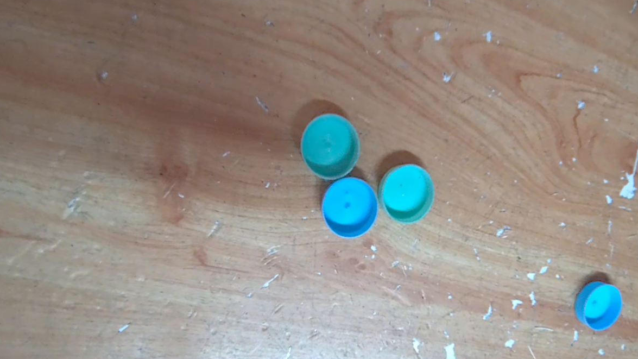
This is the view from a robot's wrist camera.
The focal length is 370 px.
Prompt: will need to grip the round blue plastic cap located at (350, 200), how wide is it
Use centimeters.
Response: 2.7 cm

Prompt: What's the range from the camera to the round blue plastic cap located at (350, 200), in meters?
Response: 0.174 m

